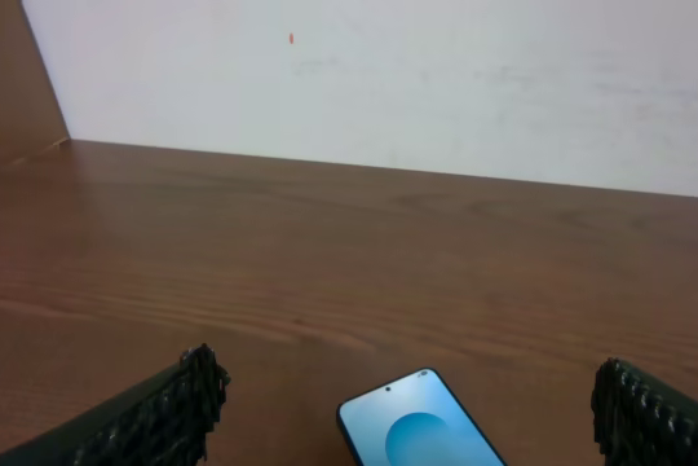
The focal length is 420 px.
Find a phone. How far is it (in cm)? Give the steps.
Location: (406, 422)
Edge pixels: (338, 417), (469, 417)
Size in pixels = 469 - 338 = 131 px
True size ≈ 8.3 cm
Distance = focal length · true size / size in pixels = 420 · 8.3 / 131 = 26.6 cm
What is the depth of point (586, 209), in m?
0.56
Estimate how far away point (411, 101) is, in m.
0.57
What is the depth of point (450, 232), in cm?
47.8
